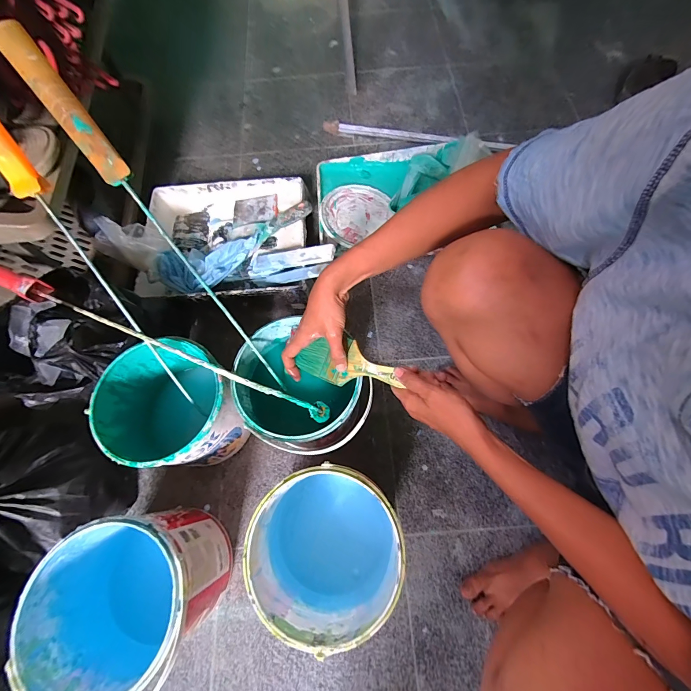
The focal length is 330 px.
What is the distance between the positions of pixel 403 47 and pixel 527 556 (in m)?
1.332

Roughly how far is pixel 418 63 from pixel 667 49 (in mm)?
806

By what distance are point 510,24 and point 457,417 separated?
1328 mm

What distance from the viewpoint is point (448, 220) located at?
36.2cm

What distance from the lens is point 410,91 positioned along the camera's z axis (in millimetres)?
941

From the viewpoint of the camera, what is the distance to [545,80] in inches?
33.76

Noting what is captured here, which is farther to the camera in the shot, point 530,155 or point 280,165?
point 280,165

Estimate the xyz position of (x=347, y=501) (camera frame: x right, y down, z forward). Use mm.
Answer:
(3, 255, 542)

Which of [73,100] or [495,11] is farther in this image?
[495,11]

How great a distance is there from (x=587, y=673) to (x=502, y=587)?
0.294 meters

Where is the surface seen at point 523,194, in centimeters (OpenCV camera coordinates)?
(16.1, -13.7, 29.9)

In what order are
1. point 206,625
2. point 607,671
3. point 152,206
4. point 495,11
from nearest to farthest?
point 607,671
point 206,625
point 152,206
point 495,11

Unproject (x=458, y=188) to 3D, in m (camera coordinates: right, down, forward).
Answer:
(0.118, -0.163, 0.346)

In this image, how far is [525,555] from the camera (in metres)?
0.518

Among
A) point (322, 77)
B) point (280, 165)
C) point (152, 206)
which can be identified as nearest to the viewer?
point (152, 206)

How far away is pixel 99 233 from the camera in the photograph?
0.619m

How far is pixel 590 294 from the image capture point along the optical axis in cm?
27.3

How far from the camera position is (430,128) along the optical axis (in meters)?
0.889

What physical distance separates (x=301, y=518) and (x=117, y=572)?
0.282 m

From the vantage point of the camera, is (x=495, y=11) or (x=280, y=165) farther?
(x=495, y=11)

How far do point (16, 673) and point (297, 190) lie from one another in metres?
0.837

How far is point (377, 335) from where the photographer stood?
68.1 cm

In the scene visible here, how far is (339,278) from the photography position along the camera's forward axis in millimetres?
402
